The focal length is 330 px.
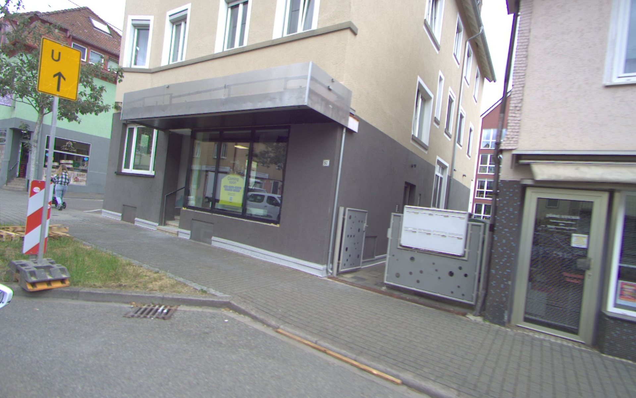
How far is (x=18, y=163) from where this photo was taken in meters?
19.8

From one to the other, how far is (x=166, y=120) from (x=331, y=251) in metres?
5.39

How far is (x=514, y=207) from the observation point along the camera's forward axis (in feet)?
15.9

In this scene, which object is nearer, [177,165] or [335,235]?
[335,235]

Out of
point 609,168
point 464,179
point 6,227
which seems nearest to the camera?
point 609,168

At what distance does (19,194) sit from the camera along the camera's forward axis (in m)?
17.9

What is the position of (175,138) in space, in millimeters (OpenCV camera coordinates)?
(-4401, -2054, 9989)

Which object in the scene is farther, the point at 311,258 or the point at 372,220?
the point at 372,220

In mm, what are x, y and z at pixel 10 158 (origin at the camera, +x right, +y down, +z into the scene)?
(-18078, -2818, 19151)

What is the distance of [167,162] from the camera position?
9.86 metres

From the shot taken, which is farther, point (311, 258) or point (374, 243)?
point (374, 243)

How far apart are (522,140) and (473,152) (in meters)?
15.5

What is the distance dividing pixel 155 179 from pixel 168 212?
42.1 inches

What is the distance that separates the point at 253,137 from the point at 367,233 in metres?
3.52

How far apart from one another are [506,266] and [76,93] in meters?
6.37

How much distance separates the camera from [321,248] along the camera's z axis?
6570 millimetres

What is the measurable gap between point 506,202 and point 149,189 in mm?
9758

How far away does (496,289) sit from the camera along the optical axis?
16.1 ft

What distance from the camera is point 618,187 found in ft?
13.7

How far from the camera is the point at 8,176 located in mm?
19142

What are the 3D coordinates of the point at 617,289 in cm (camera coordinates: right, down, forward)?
(392, 103, 431)

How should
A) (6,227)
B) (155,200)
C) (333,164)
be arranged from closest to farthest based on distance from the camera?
(333,164) → (6,227) → (155,200)

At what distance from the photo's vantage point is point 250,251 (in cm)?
765
